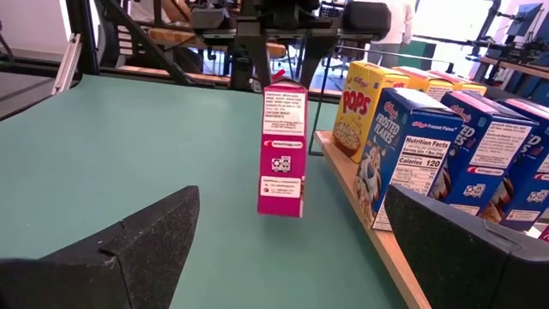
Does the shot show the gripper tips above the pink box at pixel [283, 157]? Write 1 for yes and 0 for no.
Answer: 0.
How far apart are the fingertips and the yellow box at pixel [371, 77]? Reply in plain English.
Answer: Straight-line range from the fingertips to the yellow box at pixel [371, 77]: 293 millimetres.
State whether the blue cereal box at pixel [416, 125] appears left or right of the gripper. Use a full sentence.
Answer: The blue cereal box at pixel [416, 125] lies to the gripper's right.
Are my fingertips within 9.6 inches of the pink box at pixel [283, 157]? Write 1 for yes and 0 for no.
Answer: 1
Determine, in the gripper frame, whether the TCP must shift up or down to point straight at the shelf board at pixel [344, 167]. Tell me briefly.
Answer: It's down.
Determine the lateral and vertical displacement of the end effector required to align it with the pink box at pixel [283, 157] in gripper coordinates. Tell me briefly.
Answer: You'd move 4 millimetres left and 37 millimetres down.
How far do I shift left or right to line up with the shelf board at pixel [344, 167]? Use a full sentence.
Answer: The side offset from the fingertips to the shelf board at pixel [344, 167] works out to 81 millimetres right.
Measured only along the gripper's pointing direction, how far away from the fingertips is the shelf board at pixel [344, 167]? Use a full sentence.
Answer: Only counting the approach direction, the shelf board at pixel [344, 167] is forward of the fingertip plane by 257 millimetres.
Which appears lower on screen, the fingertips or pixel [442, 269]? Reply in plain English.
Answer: In the image, pixel [442, 269] appears lower than the fingertips.
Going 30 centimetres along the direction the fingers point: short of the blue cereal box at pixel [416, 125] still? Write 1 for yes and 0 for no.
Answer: 0
